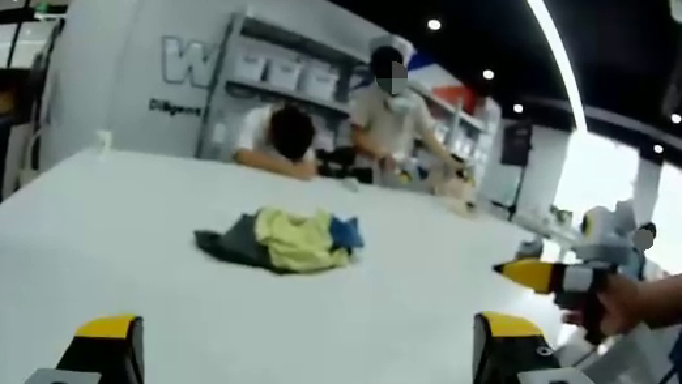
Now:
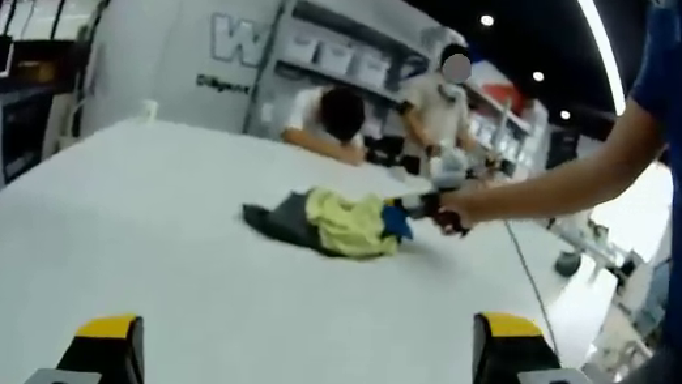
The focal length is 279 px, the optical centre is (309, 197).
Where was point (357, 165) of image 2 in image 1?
[308, 180]
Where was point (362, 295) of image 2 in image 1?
[315, 308]
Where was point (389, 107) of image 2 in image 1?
[340, 119]
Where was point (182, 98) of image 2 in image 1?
[135, 124]
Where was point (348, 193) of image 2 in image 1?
[297, 210]
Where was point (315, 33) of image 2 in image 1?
[263, 50]
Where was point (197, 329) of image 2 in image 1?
[162, 352]
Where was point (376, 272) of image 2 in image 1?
[330, 284]
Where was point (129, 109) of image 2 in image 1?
[85, 139]
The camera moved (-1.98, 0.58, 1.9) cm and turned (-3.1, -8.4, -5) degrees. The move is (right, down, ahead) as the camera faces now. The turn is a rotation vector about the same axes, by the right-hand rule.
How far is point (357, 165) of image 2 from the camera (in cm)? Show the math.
In image 1: (308, 180)
Lens distortion: small
With the camera's turn undone = (308, 180) rotated by (3.1, 8.4, 5) degrees = (351, 166)
Shift in x = 351 − 357 = -6 px, too small to triangulate
Depth by eye ≈ 119.3 cm
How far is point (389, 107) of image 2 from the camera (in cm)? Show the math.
In image 1: (340, 119)
Lens distortion: small
With the camera's turn undone = (340, 119) rotated by (3.1, 8.4, 5) degrees = (391, 105)
Shift in x = 391 − 389 = 2 px, too small to triangulate
Depth by eye ≈ 305.9 cm
